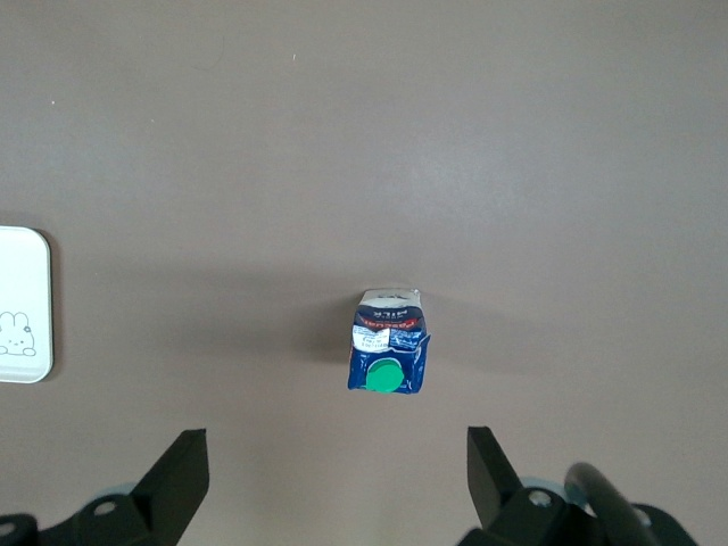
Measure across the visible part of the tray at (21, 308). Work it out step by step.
True span ≈ 22.2 cm
Opposite edges: (27, 228), (27, 382)
Span in pixels = 382 − 228 = 154 px
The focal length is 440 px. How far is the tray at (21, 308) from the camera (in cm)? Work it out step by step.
Distance from the camera = focal length × true span ÷ span in pixels = 440 × 22.2 ÷ 154 = 63.4 cm
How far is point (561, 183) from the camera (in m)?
0.57
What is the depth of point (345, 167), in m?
0.58
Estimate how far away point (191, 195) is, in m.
0.59
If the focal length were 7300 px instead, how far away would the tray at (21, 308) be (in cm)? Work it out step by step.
Distance from the camera = focal length × true span ÷ span in pixels = 7300 × 22.2 ÷ 154 = 1052.3 cm
